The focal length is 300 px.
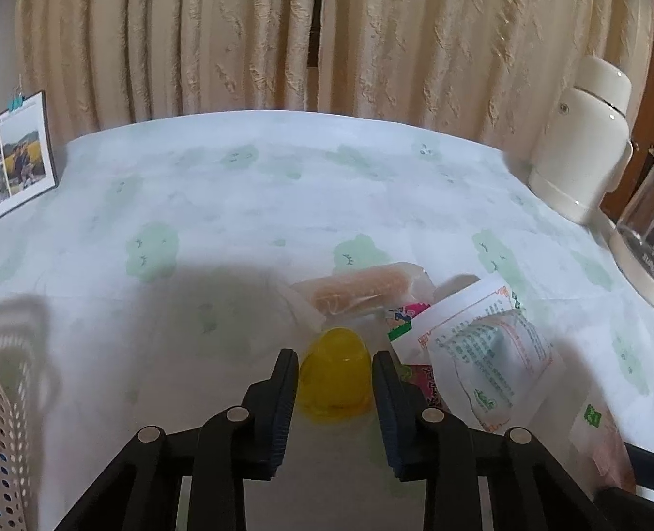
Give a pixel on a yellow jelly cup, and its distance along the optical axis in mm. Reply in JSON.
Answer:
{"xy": [335, 379], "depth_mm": 107}

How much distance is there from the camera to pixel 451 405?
11.4 centimetres

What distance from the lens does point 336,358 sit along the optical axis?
0.348 feet

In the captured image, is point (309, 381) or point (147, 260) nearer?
point (309, 381)

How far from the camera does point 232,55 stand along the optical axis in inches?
25.34

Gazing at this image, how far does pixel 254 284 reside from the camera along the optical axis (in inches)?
7.01

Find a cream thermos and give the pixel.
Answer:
(584, 137)

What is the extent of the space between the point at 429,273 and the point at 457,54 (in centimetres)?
85.1

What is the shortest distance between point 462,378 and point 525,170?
0.43m

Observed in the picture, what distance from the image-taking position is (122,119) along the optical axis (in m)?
0.66

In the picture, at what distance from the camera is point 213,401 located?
12.1 centimetres

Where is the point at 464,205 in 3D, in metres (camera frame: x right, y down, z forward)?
(0.142, -0.063, 0.280)

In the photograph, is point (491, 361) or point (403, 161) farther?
point (403, 161)

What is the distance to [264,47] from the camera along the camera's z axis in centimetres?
58.1

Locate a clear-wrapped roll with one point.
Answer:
(361, 287)

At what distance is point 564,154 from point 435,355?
368 mm

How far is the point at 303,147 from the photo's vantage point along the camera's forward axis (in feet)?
1.11

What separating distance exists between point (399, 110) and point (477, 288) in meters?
0.81

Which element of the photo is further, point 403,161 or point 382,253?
point 403,161

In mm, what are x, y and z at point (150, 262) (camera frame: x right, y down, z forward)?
(-123, -3, 182)
